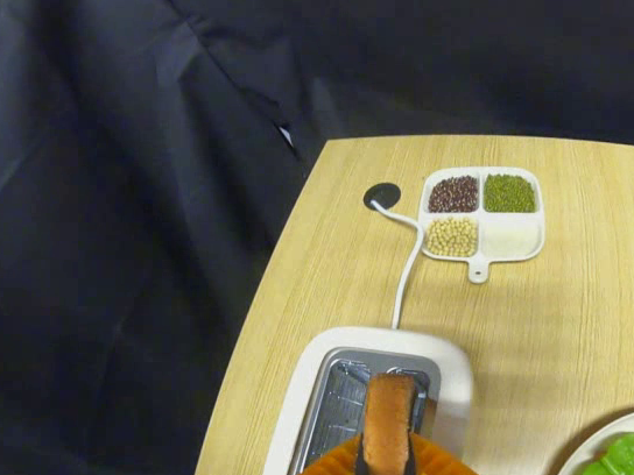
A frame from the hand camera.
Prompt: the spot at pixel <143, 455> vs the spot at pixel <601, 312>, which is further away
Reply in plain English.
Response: The spot at pixel <143, 455> is the farther one.

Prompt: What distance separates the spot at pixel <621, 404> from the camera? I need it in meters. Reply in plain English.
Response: Somewhere near 0.255 m.

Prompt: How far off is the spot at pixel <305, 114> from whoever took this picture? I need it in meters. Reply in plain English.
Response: I'd say 0.911 m.

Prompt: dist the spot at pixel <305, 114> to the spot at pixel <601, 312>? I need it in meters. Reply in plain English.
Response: My estimate is 0.809 m.

